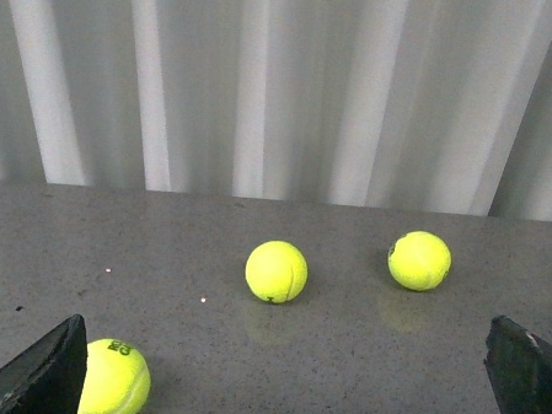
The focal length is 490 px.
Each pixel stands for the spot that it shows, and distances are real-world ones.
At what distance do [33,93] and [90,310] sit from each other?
0.352 meters

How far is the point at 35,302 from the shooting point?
0.492m

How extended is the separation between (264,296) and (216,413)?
0.476 ft

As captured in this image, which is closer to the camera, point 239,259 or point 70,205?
point 239,259

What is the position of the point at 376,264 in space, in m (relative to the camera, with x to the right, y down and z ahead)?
(0.125, 0.073, 0.622)

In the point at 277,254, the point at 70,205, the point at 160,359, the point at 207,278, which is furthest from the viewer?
the point at 70,205

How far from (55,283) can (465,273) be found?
490mm

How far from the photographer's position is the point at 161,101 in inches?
26.30

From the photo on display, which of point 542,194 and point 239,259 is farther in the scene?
point 542,194

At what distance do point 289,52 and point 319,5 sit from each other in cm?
6.6

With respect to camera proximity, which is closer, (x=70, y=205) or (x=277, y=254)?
(x=277, y=254)

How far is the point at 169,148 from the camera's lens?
0.702m

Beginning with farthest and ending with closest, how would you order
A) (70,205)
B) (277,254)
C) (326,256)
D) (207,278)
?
1. (70,205)
2. (326,256)
3. (207,278)
4. (277,254)

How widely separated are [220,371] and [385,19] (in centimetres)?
46.3

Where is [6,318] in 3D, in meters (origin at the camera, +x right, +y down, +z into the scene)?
(-0.271, 0.112, 0.467)

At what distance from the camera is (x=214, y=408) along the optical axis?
40.2 cm

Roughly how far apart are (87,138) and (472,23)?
0.544 metres

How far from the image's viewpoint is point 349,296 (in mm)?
559

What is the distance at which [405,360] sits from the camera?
1.565 ft

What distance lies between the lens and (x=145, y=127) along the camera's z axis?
694mm

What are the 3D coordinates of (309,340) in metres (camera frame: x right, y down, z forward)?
(0.033, 0.134, 0.486)

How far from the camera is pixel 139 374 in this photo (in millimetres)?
368

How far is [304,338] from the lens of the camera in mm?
489
